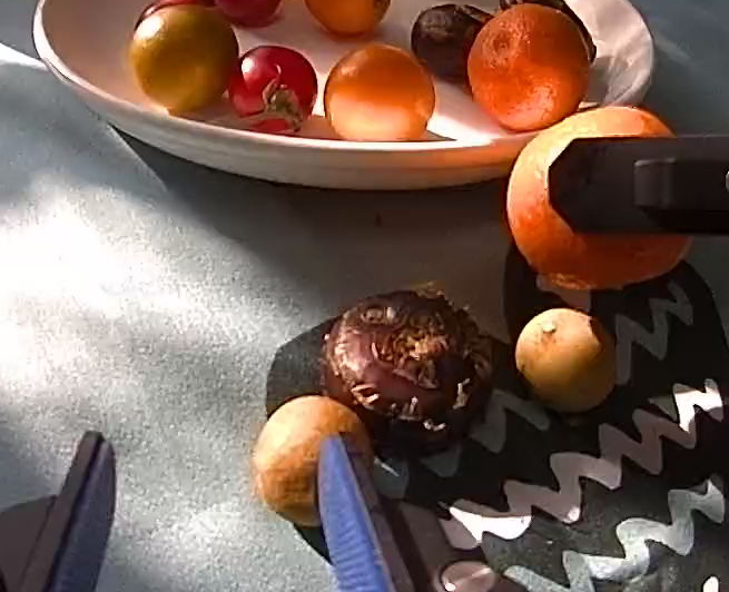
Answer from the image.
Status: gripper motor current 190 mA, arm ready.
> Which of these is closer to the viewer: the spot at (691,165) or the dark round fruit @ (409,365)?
the spot at (691,165)
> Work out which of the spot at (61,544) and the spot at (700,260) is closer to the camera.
the spot at (61,544)
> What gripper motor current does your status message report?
190 mA
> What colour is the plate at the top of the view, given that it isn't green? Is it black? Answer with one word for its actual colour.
White
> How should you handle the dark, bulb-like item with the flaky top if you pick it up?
Grip it gently around its sides and avoid pulling on the flaky top.
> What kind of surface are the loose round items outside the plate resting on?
They are resting on a grey-green surface with patches of sunlight and shadow.
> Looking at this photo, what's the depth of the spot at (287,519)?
5.8 inches
